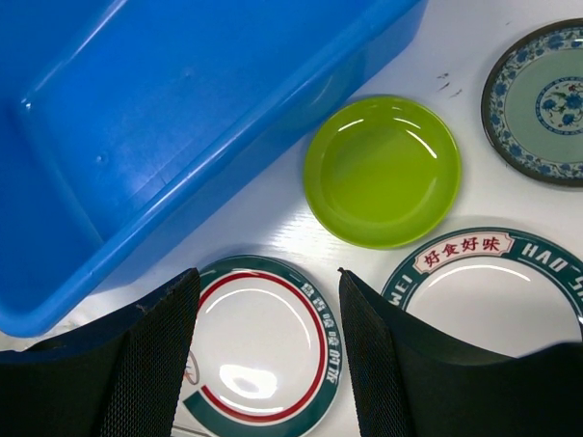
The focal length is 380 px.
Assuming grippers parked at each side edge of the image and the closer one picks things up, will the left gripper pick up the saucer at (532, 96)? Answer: No
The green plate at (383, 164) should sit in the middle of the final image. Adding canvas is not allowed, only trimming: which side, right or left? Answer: Left
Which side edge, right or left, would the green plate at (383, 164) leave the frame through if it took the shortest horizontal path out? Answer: Right
